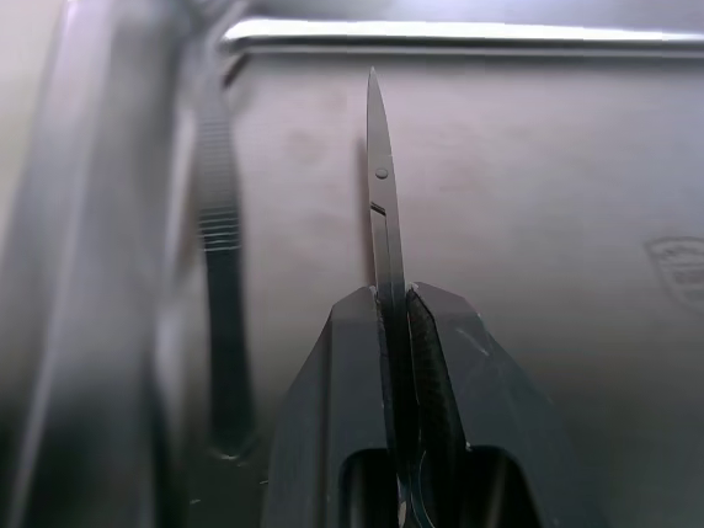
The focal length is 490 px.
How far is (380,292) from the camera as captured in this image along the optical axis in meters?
0.10

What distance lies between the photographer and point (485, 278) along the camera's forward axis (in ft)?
0.39

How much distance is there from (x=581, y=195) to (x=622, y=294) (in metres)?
0.03

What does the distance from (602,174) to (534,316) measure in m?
0.06

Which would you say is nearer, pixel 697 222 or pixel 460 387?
pixel 460 387

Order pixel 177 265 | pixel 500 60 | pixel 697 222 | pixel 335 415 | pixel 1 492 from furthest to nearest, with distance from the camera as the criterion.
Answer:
pixel 500 60 → pixel 697 222 → pixel 177 265 → pixel 1 492 → pixel 335 415

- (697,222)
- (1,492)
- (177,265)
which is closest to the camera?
(1,492)

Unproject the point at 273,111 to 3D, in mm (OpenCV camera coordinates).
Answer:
(-23, -45, 140)

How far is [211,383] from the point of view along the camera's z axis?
0.10 metres

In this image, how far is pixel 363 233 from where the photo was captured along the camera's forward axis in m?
0.12

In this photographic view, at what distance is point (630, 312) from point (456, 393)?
0.08 m

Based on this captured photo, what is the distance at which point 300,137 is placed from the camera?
0.14 meters

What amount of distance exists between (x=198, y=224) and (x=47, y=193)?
0.04 m

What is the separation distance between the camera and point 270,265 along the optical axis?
117mm

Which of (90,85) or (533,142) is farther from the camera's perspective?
(533,142)

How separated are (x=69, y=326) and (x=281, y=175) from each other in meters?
0.06

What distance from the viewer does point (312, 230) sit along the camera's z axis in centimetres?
12.3

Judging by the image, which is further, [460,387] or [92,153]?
[92,153]

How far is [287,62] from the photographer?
147 millimetres

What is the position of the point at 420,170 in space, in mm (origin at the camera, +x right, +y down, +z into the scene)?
(19, -26, 136)

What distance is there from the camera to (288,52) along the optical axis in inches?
5.87

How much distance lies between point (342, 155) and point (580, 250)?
0.07 m

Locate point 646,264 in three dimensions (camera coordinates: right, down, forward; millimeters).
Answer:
(77, 0, 126)
